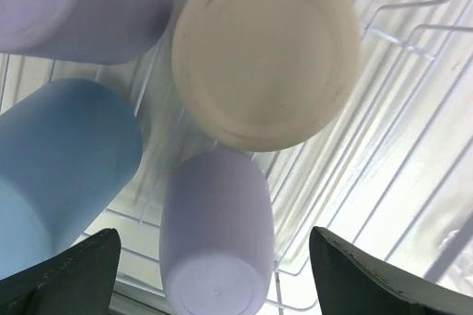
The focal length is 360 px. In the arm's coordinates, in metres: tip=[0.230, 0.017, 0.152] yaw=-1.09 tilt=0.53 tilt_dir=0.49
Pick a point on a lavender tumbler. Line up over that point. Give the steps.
Lavender tumbler: pixel (217, 226)
Where the gripper would land: (215, 183)
Gap right in the picture ≈ 0.002 m
Gap up in the picture ≈ -0.011 m
Picture right, in the arm's axes = (cos(yaw), sin(yaw)) = (cos(-1.09), sin(-1.09)) = (0.462, -0.887)
Picture up, in the arm's axes = (-sin(yaw), cos(yaw)) = (0.887, 0.462)
Move = gap right × picture right + gap up × picture up = 0.002 × (0.462, -0.887) + (-0.011) × (0.887, 0.462) = (-0.009, -0.007) m
New position = tip + move = (0.230, 0.017) + (-0.009, -0.007) = (0.221, 0.010) m
Length of the move = √((-0.009)² + (-0.007)²) = 0.011 m
Lined up already (within 0.02 m)? 0.011 < 0.02, so yes
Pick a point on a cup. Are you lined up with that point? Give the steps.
Cup: pixel (13, 195)
Where the gripper would land: (215, 183)
Gap right in the picture ≈ -0.074 m
Gap up in the picture ≈ 0.023 m, ignoring height (the point only appears below the landing spot because of the viewpoint)
Picture right, in the arm's axes = (cos(yaw), sin(yaw)) = (cos(-1.09), sin(-1.09)) = (0.462, -0.887)
Picture up, in the arm's axes = (-sin(yaw), cos(yaw)) = (0.887, 0.462)
Move = gap right × picture right + gap up × picture up = -0.074 × (0.462, -0.887) + 0.023 × (0.887, 0.462) = (-0.014, 0.076) m
New position = tip + move = (0.230, 0.017) + (-0.014, 0.076) = (0.216, 0.093) m
Length of the move = √((-0.014)² + 0.076²) = 0.077 m
Lined up (within 0.02 m)? 0.077 ≥ 0.02, so no
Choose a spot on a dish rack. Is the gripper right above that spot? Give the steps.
Dish rack: pixel (402, 175)
Where the gripper would land: (215, 183)
Gap right in the picture ≈ 0.148 m
Gap up in the picture ≈ -0.019 m, ignoring height (the point only appears above the landing spot because of the viewpoint)
Picture right, in the arm's axes = (cos(yaw), sin(yaw)) = (cos(-1.09), sin(-1.09)) = (0.462, -0.887)
Picture up, in the arm's axes = (-sin(yaw), cos(yaw)) = (0.887, 0.462)
Move = gap right × picture right + gap up × picture up = 0.148 × (0.462, -0.887) + (-0.019) × (0.887, 0.462) = (0.052, -0.140) m
New position = tip + move = (0.230, 0.017) + (0.052, -0.140) = (0.282, -0.123) m
Length of the move = √(0.052² + (-0.140)²) = 0.149 m
Lined up (within 0.02 m)? 0.149 ≥ 0.02, so no
